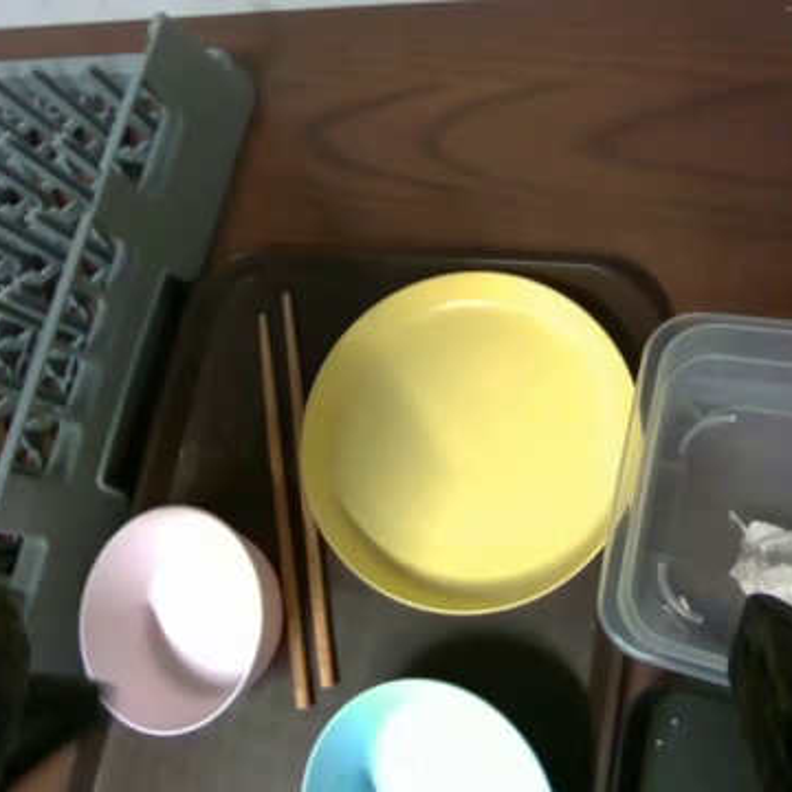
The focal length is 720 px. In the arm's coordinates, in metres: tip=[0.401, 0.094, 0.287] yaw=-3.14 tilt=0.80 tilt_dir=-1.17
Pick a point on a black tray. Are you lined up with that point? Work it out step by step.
Black tray: at (515, 652)
Going straight down, the gripper lands at: (589, 625)
Offset right in the picture ≈ -0.037 m
Offset up in the picture ≈ -0.013 m
Picture right, in the arm's axes = (cos(yaw), sin(yaw)) = (cos(-3.14), sin(-3.14)) = (-1.000, -0.002)
Picture up, in the arm's axes = (-sin(yaw), cos(yaw)) = (0.002, -1.000)
Move = offset right × picture right + offset up × picture up = -0.037 × (-1.000, -0.002) + (-0.013) × (0.002, -1.000) = (0.037, 0.013) m
New position = tip + move = (0.401, 0.094) + (0.037, 0.013) = (0.438, 0.107) m
Distance to move = √(0.037² + 0.013²) = 0.039 m
Lined up (within 0.02 m)? 0.039 ≥ 0.02, so no
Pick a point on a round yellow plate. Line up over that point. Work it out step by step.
Round yellow plate: at (467, 419)
Going straight down, the gripper lands at: (589, 625)
Offset right in the picture ≈ -0.058 m
Offset up in the picture ≈ 0.110 m
Picture right, in the arm's axes = (cos(yaw), sin(yaw)) = (cos(-3.14), sin(-3.14)) = (-1.000, -0.002)
Picture up, in the arm's axes = (-sin(yaw), cos(yaw)) = (0.002, -1.000)
Move = offset right × picture right + offset up × picture up = -0.058 × (-1.000, -0.002) + 0.110 × (0.002, -1.000) = (0.058, -0.110) m
New position = tip + move = (0.401, 0.094) + (0.058, -0.110) = (0.459, -0.016) m
Distance to move = √(0.058² + (-0.110)²) = 0.124 m
Lined up before moving (within 0.02 m)? 0.124 ≥ 0.02, so no
